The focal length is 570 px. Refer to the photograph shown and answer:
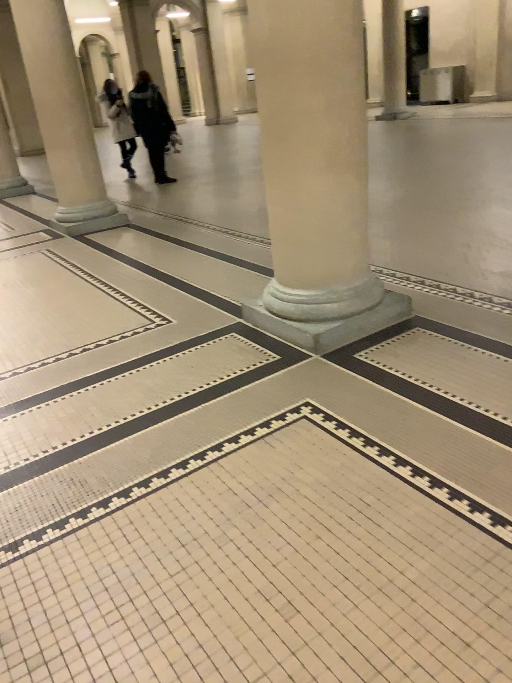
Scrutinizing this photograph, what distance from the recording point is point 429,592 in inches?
61.3

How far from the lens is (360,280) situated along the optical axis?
3.23 metres

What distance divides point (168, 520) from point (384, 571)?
737 mm

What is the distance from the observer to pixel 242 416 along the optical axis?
2494mm

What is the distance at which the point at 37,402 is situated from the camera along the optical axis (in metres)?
2.81

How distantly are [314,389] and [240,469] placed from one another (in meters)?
0.64

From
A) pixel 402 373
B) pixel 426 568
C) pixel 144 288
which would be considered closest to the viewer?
pixel 426 568

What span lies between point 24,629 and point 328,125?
93.2 inches

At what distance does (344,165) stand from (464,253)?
1.73 meters

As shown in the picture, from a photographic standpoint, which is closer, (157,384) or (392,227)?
(157,384)

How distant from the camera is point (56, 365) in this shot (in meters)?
3.19

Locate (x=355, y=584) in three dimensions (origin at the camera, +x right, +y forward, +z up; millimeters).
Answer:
(283, 1608, -709)

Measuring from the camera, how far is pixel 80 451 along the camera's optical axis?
238 cm

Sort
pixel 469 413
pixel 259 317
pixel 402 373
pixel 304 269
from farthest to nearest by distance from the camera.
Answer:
pixel 259 317 > pixel 304 269 > pixel 402 373 > pixel 469 413

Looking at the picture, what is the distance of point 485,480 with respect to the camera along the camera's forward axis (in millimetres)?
1940

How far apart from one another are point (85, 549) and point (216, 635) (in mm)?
573

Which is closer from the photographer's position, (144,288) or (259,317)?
(259,317)

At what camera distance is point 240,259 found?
468 centimetres

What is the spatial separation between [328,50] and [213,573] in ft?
7.41

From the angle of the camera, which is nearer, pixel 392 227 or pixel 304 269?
pixel 304 269

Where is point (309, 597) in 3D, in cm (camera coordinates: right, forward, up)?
(15, 159, -74)

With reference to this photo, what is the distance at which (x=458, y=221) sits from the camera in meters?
4.82

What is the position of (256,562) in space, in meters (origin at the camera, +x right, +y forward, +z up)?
(0.00, 1.72, -0.70)
